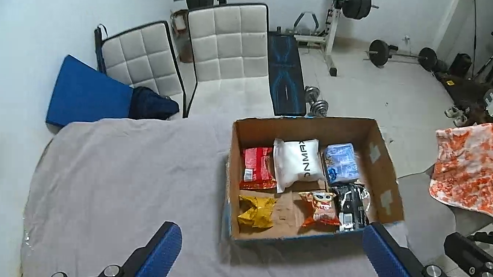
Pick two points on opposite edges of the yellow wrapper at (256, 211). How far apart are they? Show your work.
Real size: about 5.9 cm
Edges: (255, 227), (258, 197)
Size in the image = sqrt((258 - 255)^2 + (227 - 197)^2) = 30 px
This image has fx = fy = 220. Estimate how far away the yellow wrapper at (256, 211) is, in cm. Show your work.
Depth = focal length * real size / size in the image = 220 * 5.9 / 30 = 43.3 cm
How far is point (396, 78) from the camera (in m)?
1.892
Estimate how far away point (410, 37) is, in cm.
190.2
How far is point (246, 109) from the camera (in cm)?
101.4
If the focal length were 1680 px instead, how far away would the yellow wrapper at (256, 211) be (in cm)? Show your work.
Depth = focal length * real size / size in the image = 1680 * 5.9 / 30 = 330.4 cm
